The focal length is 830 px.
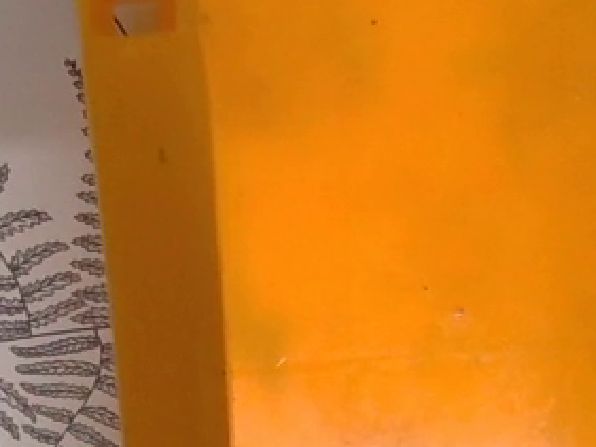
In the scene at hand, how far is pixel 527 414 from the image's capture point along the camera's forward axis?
16.3 cm

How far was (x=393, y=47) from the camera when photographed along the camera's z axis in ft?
0.479

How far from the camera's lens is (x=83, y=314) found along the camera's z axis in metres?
0.148

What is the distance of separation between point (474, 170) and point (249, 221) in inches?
1.60

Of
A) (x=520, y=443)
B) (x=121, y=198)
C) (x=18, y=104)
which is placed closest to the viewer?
(x=121, y=198)

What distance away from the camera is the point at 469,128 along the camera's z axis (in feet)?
0.495

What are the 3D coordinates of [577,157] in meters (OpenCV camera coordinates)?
(0.049, -0.011, 0.156)

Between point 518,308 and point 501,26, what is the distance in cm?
5.1

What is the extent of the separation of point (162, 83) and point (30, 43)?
80 mm

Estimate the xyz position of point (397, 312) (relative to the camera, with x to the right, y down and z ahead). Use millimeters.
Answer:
(18, 16, 155)

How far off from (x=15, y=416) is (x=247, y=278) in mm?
51

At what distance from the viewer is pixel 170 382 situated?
0.073 m

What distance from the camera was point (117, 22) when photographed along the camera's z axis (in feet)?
0.218

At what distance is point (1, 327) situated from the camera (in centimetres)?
14.5

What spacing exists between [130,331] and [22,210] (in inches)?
3.13

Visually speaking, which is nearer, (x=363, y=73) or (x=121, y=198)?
(x=121, y=198)

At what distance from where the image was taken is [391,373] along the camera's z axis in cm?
15.7

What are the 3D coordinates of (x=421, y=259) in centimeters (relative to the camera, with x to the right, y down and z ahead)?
(2.2, 0.7, 15.4)

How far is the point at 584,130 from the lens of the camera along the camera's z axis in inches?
6.11

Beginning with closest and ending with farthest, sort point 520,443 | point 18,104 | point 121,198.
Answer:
1. point 121,198
2. point 18,104
3. point 520,443

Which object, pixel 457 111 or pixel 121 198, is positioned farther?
pixel 457 111

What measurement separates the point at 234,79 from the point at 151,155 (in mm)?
75

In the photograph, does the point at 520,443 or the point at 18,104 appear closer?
the point at 18,104
